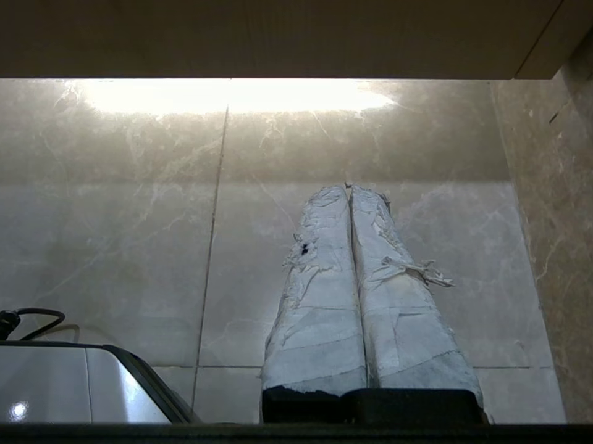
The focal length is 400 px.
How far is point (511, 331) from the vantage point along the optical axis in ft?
1.98

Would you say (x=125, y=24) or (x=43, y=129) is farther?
(x=43, y=129)

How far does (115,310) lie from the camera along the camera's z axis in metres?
0.65

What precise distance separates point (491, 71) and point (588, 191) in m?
0.22

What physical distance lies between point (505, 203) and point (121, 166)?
2.327ft

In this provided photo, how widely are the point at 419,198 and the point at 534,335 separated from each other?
0.29m

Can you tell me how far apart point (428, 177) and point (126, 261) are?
556 mm

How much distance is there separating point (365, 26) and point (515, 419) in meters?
0.59

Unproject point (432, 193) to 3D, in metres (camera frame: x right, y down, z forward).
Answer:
(0.251, -0.053, 0.719)

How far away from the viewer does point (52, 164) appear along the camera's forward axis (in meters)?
0.76

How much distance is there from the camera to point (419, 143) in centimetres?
76.9

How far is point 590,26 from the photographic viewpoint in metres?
0.51

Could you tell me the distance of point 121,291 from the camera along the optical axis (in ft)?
2.15

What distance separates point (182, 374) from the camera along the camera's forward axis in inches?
24.05

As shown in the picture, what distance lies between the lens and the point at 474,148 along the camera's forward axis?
2.488ft

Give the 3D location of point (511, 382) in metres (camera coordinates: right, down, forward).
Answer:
(0.323, 0.241, 0.577)

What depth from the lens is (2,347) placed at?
411 millimetres

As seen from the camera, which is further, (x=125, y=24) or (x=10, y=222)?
(x=10, y=222)

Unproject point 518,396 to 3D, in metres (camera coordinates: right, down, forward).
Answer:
(0.329, 0.260, 0.569)

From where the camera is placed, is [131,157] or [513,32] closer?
[513,32]

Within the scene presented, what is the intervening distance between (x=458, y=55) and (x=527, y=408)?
52.4 centimetres
